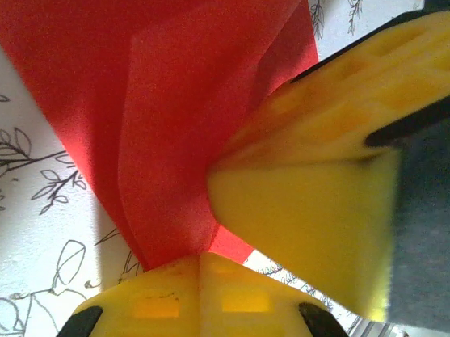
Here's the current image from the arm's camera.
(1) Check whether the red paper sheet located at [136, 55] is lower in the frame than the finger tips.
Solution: No.
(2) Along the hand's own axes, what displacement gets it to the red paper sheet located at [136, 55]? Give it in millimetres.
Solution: It's 15 millimetres left, 61 millimetres up and 5 millimetres forward.
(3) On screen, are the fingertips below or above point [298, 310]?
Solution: The fingertips appear above point [298, 310] in the picture.
